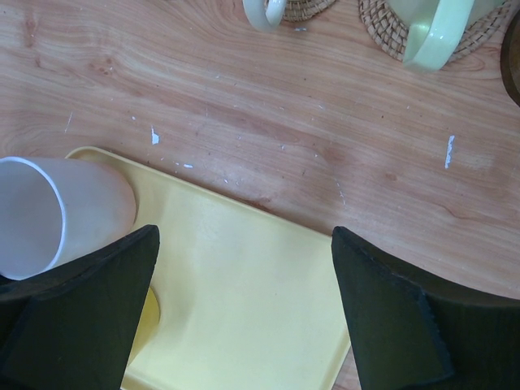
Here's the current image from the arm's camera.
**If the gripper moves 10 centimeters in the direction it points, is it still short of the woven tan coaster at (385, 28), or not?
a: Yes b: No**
a

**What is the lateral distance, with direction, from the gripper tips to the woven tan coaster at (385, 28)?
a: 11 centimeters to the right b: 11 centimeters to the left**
a

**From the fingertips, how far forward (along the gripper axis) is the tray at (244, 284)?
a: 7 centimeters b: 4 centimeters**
b

